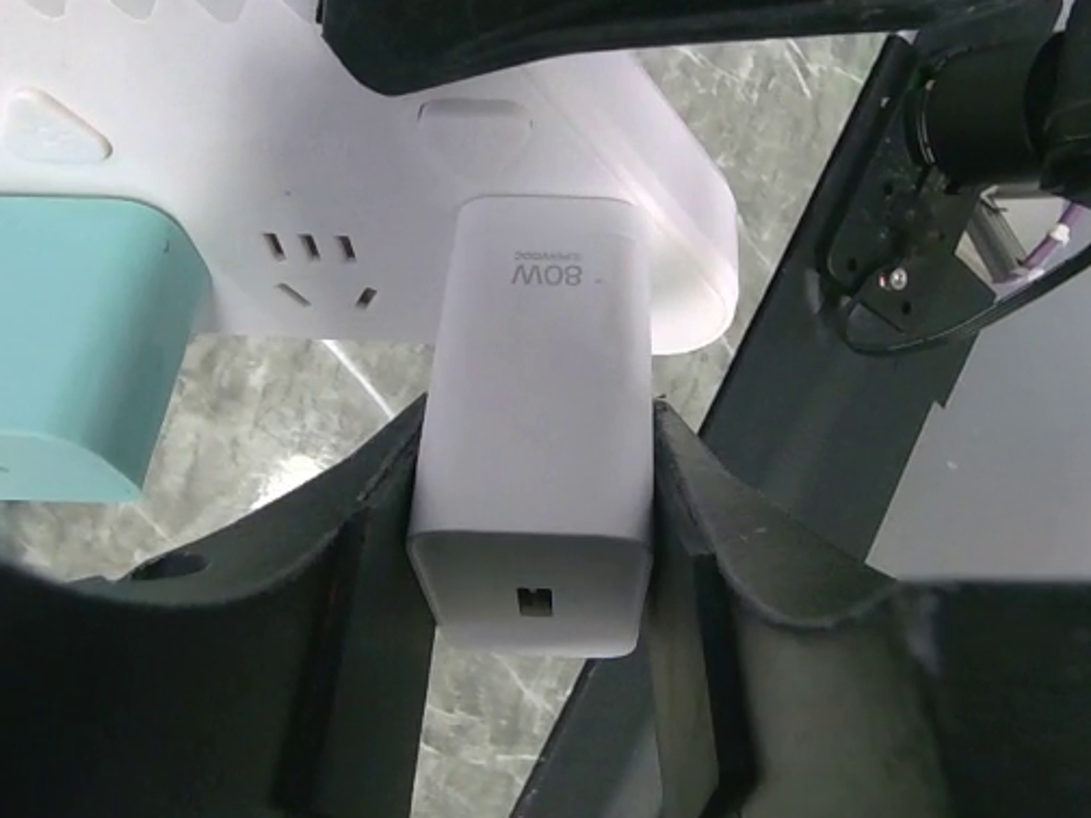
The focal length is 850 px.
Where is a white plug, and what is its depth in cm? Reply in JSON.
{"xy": [529, 542], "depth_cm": 10.6}
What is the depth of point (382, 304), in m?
0.154
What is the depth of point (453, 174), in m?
0.131
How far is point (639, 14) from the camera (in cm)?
9.1
